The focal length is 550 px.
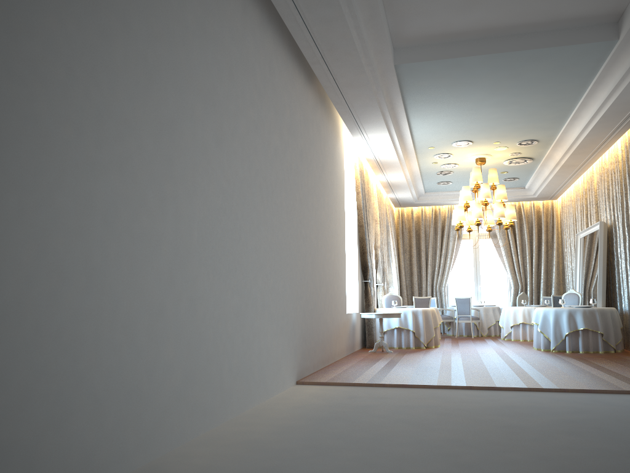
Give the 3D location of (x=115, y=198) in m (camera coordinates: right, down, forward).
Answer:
(-1.18, -0.23, 3.23)

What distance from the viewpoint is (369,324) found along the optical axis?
11.7 metres

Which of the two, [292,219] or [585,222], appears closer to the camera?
[292,219]

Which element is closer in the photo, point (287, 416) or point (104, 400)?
point (104, 400)

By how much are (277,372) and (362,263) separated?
20.1 ft

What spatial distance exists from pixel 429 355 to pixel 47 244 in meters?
8.41

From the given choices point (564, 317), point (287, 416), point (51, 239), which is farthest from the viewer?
point (564, 317)

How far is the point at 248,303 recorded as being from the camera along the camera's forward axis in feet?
17.3

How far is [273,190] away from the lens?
20.2 feet

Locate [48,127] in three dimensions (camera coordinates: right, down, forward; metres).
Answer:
(-1.32, -0.54, 2.70)

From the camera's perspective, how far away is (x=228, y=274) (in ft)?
15.8

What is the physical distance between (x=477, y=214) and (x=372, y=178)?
3.06 meters

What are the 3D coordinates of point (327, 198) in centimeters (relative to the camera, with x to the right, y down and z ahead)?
(21, -62, 893)

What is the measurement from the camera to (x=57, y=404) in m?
2.69

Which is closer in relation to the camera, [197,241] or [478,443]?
[478,443]

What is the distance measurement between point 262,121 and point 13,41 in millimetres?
3486

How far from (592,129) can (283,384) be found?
7473mm

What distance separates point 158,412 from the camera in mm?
3603

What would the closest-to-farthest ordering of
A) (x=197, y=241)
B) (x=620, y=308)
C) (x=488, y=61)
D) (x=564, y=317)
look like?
1. (x=197, y=241)
2. (x=488, y=61)
3. (x=564, y=317)
4. (x=620, y=308)

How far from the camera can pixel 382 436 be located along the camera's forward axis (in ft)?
13.5

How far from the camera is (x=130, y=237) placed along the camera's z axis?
132 inches

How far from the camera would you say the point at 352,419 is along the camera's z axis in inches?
186

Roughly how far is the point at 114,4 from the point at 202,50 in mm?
1215
